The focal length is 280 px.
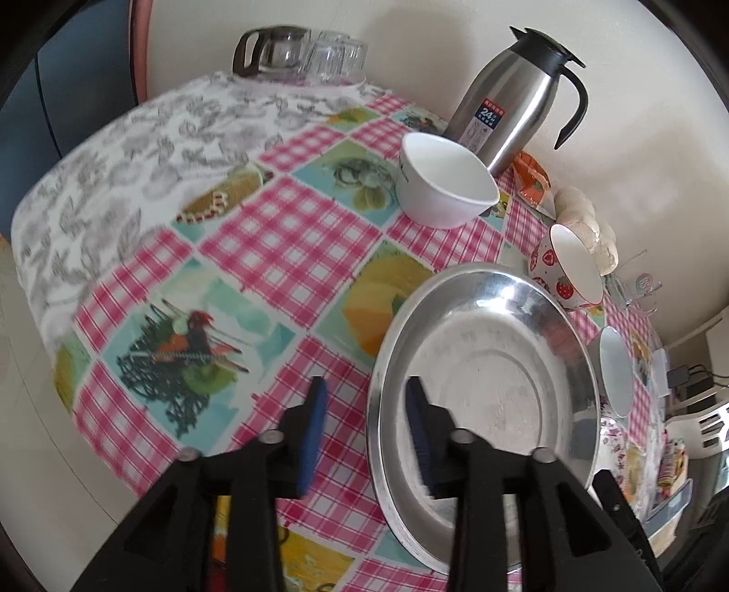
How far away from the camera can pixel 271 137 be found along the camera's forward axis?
287mm

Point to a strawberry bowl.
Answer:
[570, 269]

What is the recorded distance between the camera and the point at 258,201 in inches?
9.47

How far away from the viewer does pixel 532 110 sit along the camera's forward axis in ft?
0.880

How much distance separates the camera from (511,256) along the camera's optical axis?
0.313 meters

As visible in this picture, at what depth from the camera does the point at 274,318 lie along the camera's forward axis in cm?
20.1

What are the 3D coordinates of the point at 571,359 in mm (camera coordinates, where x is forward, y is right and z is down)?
(208, 196, 43)

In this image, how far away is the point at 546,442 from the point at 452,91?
608 millimetres

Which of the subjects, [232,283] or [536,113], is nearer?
[232,283]

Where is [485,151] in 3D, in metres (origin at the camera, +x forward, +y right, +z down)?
(0.350, 0.189, -0.251)

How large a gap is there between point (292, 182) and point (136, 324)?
201 mm

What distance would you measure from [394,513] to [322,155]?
0.346 m

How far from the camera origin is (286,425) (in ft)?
0.263

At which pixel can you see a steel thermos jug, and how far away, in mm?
(515, 100), 265 mm

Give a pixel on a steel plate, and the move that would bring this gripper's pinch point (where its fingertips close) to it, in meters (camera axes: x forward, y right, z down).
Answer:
(483, 364), offset (0.071, 0.094, 0.005)

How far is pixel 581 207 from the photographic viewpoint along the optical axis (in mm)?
332

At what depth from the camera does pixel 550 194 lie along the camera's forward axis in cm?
36.7

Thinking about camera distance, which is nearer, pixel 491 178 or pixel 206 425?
pixel 206 425

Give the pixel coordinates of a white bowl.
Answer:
[447,182]

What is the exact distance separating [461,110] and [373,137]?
159 mm

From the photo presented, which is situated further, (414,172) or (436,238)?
(436,238)
